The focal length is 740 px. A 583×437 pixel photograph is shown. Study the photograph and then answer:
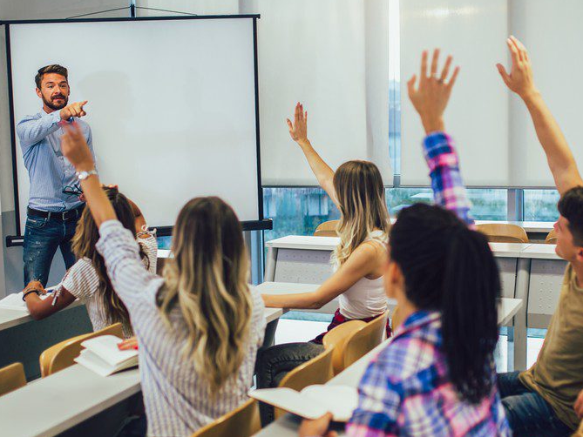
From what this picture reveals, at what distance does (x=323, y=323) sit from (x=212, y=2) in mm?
2977

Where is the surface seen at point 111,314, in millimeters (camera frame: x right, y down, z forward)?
(-698, 374, 2879)

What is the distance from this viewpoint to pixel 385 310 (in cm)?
305

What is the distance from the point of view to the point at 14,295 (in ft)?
11.2

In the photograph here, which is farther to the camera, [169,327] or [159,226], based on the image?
[159,226]

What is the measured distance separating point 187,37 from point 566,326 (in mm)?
4268

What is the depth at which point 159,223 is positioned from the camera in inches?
224

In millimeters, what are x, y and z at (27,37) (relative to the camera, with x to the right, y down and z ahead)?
(-1894, -1297, 5420)

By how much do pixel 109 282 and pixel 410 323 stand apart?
1722 mm

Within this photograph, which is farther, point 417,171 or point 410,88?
point 417,171

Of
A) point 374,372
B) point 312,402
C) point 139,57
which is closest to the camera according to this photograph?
point 374,372

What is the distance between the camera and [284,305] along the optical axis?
2.98 meters

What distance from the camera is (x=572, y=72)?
535 cm

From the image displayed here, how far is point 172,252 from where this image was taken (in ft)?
6.14

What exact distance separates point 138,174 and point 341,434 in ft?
14.0

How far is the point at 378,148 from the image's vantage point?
6044 mm

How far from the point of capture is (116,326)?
269 cm

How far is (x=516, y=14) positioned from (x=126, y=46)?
2.92 metres

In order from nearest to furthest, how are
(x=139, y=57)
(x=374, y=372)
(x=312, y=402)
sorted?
(x=374, y=372) → (x=312, y=402) → (x=139, y=57)

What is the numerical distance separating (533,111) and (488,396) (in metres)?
1.26

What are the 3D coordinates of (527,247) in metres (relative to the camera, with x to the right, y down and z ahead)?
(1.40, 0.17, 4.34)

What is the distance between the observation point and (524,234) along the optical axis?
4.85m
